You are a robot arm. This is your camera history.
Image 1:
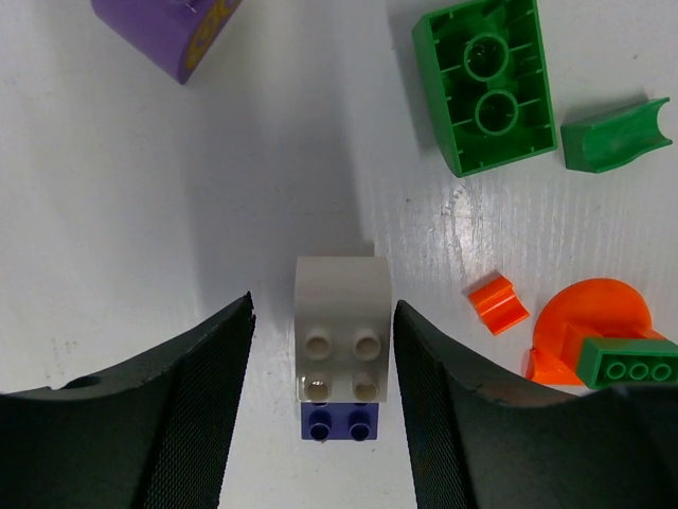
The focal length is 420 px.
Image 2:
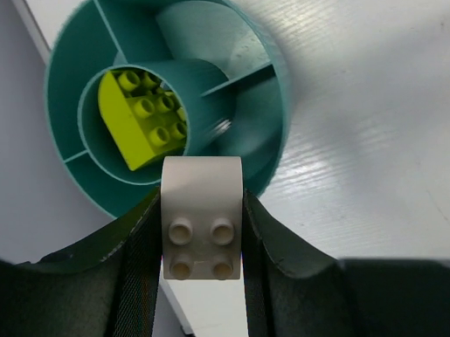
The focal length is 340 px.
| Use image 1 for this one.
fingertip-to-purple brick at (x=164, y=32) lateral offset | left by 4.5 cm |
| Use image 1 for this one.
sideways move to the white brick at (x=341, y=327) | right by 0.7 cm |
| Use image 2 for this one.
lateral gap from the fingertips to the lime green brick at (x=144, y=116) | left by 3.0 cm |
